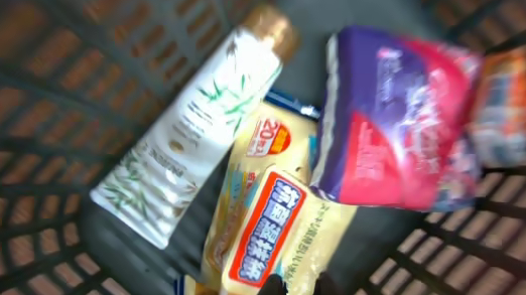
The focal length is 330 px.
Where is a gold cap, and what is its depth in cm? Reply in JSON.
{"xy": [266, 21], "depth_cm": 26.5}
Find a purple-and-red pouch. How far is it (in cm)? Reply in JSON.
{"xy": [394, 119], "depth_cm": 23.5}
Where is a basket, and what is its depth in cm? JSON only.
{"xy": [481, 280], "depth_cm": 20.3}
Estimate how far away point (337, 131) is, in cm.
23.8
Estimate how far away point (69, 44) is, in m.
0.16
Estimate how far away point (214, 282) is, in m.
0.24
